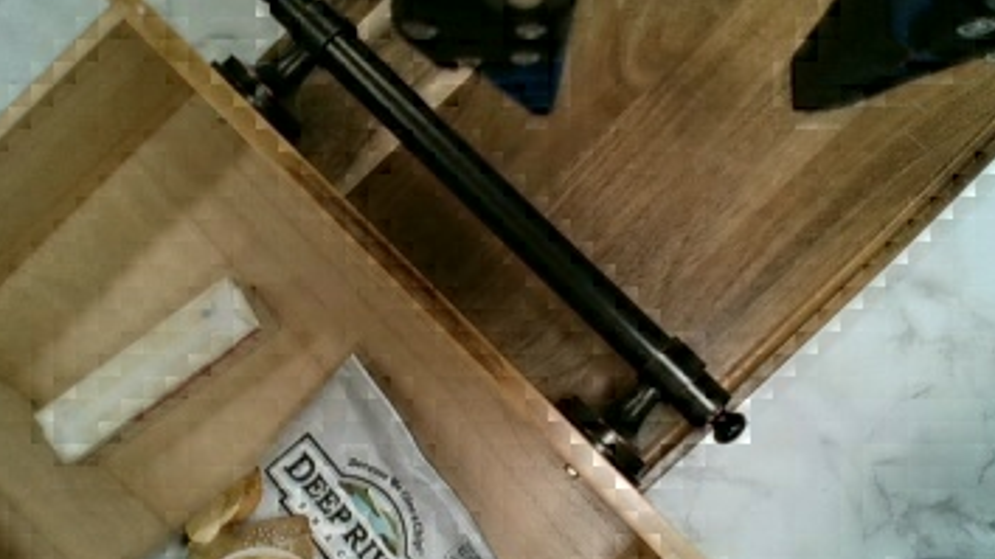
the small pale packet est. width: 3.0 cm
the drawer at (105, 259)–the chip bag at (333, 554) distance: 19.9 cm
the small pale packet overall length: 11.7 cm
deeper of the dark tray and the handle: the dark tray
